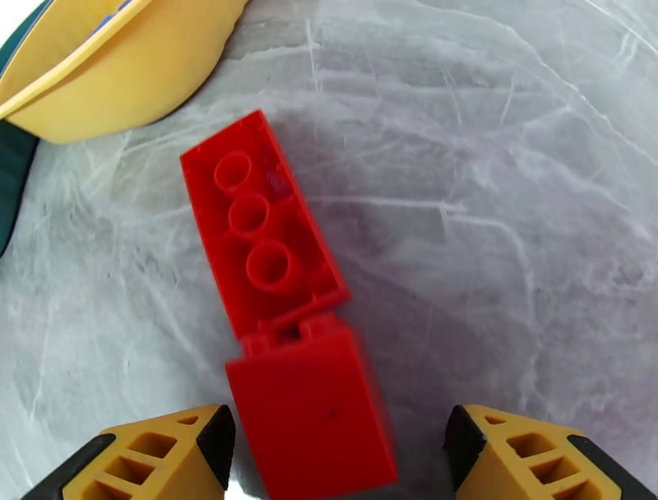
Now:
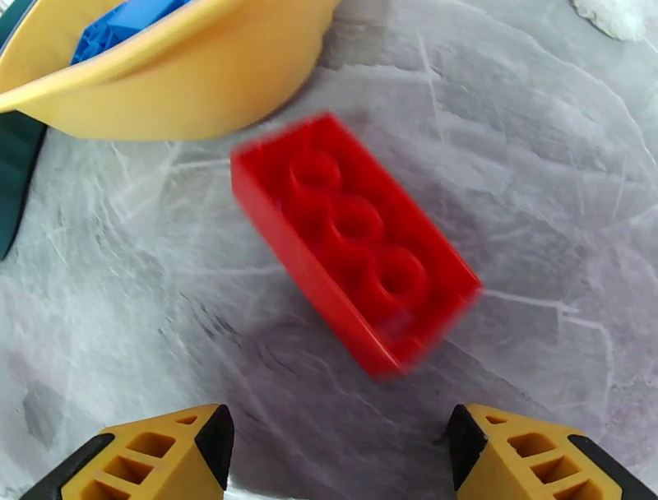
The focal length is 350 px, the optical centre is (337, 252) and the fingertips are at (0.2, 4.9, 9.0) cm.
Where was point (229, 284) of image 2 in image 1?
[156, 226]
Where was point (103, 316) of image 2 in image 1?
[71, 274]
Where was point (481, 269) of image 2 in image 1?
[351, 180]
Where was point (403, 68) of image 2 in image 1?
[290, 46]
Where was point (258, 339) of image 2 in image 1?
[174, 265]
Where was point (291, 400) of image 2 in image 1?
[198, 314]
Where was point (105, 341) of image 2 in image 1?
[72, 295]
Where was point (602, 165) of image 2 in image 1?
[483, 82]
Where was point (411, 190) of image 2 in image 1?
[289, 130]
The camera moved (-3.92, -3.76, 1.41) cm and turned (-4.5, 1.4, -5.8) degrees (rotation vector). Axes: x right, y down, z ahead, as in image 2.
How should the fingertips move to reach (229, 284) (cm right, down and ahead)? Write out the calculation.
Same point in image 1: (156, 226)
Lens distortion: small
With the camera's turn undone = (156, 226) rotated by (4.5, -1.4, 5.8) degrees = (148, 179)
Disparity in y = 179 - 284 = -105 px
Pixels from centre = 179 - 252 = -73 px
Depth = (focal length * move down - pixels from centre * move ahead) / disparity = (350 * (-3.76) - (-73) * 1.41) / (-105) = (-1316 - (-102.93)) / (-105) = -1213.07 / (-105) = 11.6 cm
Right of the camera = (x - centre x) * depth / focal length = (229 - 337) * 11.6 / 350 = -3.6 cm
Down from the camera = (y - centre y) * depth / focal length = (284 - 252) * 11.6 / 350 = 1.1 cm
Offset = (right, down, depth) - fingertips = (-3.6, 1.1, 11.6) - (0.2, 4.9, 9.0) = (-3.8, -3.8, 2.6) cm
Is that point where the fingertips would close? no
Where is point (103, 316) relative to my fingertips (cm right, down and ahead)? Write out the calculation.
Same point in image 1: (71, 274)
Lens distortion: too large to triangulate
Depth by eye: about 11.2 cm
Right of the camera: about -9.3 cm
Down from the camera: about 2.5 cm
Offset = (right, down, depth) - fingertips = (-9.3, 2.5, 11.2) - (0.2, 4.9, 9.0) = (-9.5, -2.4, 2.2) cm
Is that point where the fingertips would close? no
